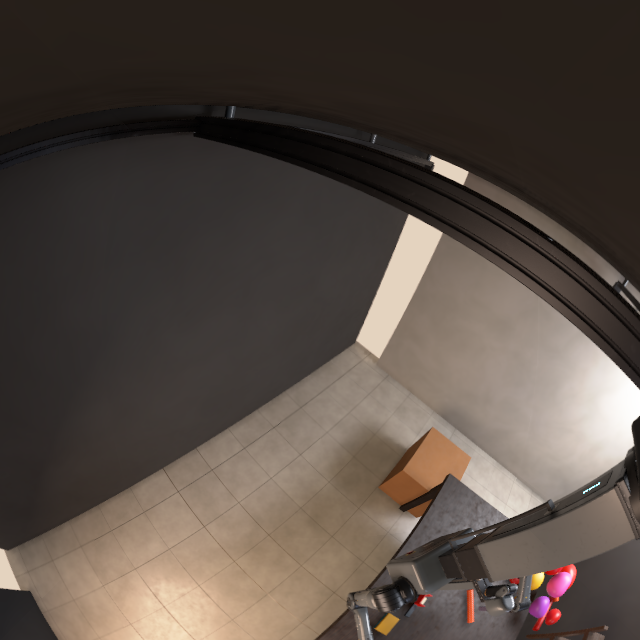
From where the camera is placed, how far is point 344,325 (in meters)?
2.842

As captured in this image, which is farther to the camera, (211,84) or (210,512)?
(210,512)

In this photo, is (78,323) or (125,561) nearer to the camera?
(78,323)

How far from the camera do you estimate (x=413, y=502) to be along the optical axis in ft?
5.980

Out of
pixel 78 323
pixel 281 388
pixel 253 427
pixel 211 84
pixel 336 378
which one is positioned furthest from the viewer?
pixel 336 378

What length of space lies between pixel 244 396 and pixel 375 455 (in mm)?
1334

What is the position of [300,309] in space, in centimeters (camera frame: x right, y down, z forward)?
(-14.0, -7.5, 199.2)

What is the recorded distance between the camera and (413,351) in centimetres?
285.0

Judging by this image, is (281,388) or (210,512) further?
(281,388)

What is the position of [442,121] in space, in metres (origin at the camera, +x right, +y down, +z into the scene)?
(0.049, -0.080, 0.084)

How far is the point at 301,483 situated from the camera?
6.683 feet

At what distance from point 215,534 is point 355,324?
97.78 inches

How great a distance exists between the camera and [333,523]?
71.40 inches

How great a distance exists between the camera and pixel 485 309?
2.149m

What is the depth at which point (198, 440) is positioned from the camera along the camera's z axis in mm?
1988

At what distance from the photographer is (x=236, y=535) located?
1.576 m

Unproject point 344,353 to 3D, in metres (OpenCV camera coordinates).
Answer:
(0.295, 0.403, 3.317)

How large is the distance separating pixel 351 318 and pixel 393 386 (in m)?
0.969

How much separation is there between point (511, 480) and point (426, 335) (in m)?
2.079

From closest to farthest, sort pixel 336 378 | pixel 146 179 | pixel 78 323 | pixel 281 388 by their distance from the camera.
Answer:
pixel 146 179 → pixel 78 323 → pixel 281 388 → pixel 336 378

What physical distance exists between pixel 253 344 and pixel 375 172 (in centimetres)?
156.7

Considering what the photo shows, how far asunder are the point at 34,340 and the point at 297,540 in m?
2.099

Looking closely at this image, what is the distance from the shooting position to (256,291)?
1.514 metres
